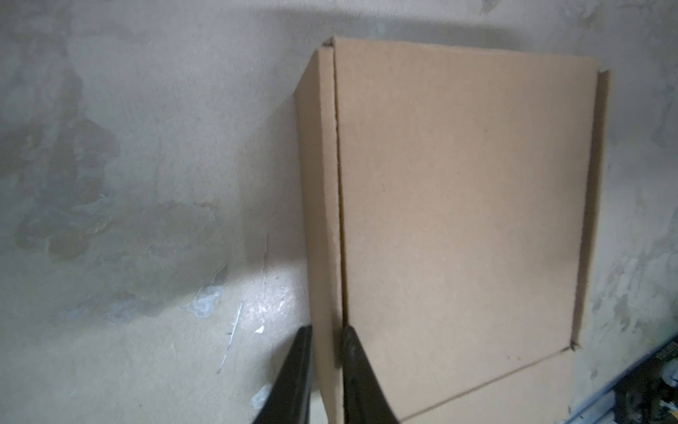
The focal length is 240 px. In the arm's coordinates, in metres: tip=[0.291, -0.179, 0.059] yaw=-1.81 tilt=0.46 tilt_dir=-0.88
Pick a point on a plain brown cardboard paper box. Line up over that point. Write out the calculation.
Plain brown cardboard paper box: pixel (446, 137)
Where the gripper would land: (317, 328)
Gap right in the image: about 0.052 m
Gap up in the image: about 0.075 m
Image right, in the arm's axes = (cos(yaw), sin(yaw)) = (cos(-1.81), sin(-1.81)) = (-0.237, -0.972)
Image up, in the arm's axes = (-sin(yaw), cos(yaw)) = (0.972, -0.237)
Move = gap right * image right + gap up * image up = 0.052 * (-0.237, -0.972) + 0.075 * (0.972, -0.237) = (0.061, -0.068) m
New position = tip + move = (0.291, -0.179) + (0.061, -0.068) = (0.352, -0.247) m
Distance to move = sqrt(0.061^2 + (-0.068)^2) = 0.091 m
Lined up before moving (within 0.02 m)? 0.091 >= 0.02, so no
